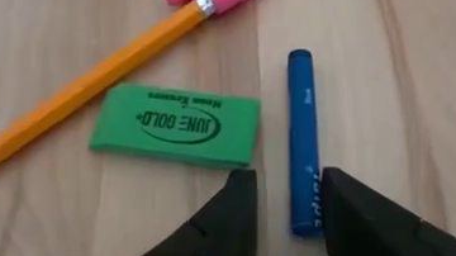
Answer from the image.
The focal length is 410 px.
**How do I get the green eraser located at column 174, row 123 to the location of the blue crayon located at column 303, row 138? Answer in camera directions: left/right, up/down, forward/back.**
3.3 cm right, then 0.4 cm down, then 0.1 cm back

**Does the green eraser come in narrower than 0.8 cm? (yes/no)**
no

